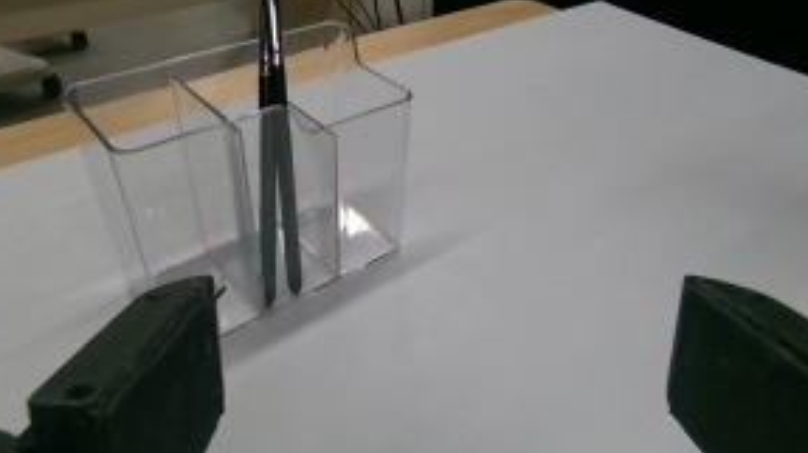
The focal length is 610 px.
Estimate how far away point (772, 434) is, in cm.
7.5
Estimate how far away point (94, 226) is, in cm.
32.6
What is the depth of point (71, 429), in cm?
6.4
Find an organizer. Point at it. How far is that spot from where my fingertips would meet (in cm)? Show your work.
Where the fingertips would meet: pixel (433, 315), depth ≈ 11.4 cm
Organizer: pixel (170, 113), depth ≈ 25.2 cm
Ahead = object depth - fingertip depth = 25.2 - 11.4 = 13.8 cm
Right of the fingertips ≈ -9.7 cm
Down from the fingertips ≈ -7.4 cm
Total distance = √(ahead² + right² + down²) = √(13.8² + (-9.7)² + (-7.4)²) = 18.4 cm
